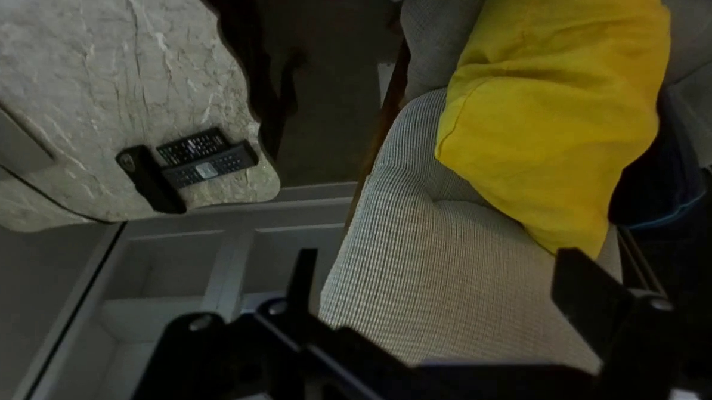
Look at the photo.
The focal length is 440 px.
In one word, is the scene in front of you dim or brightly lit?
Dim
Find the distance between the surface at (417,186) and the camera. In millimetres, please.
Around 568 millimetres.
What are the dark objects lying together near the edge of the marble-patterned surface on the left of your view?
Remote controls
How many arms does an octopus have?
Eight arms
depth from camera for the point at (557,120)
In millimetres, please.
Close to 456 millimetres.
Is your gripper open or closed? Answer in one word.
Open
